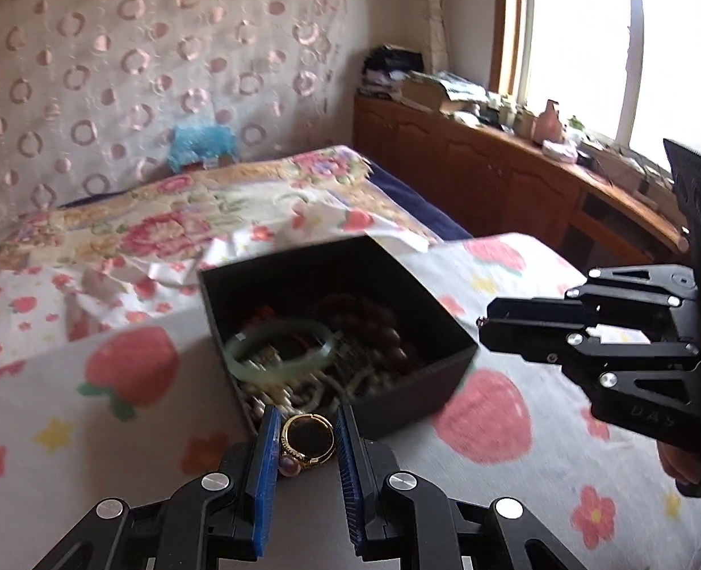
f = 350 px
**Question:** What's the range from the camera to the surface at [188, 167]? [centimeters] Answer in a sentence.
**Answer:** Measured from the camera, the surface at [188, 167] is 160.5 cm away.

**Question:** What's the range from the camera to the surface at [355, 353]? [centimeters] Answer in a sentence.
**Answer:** Measured from the camera, the surface at [355, 353] is 21.8 cm away.

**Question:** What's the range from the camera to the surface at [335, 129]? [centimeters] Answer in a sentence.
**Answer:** Measured from the camera, the surface at [335, 129] is 208.5 cm away.

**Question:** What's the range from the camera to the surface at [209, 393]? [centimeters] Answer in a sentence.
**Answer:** Measured from the camera, the surface at [209, 393] is 20.0 cm away.

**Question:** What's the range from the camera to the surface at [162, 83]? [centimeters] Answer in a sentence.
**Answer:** Measured from the camera, the surface at [162, 83] is 141.9 cm away.

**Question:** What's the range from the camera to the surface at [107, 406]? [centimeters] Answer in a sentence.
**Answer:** Measured from the camera, the surface at [107, 406] is 17.8 cm away.

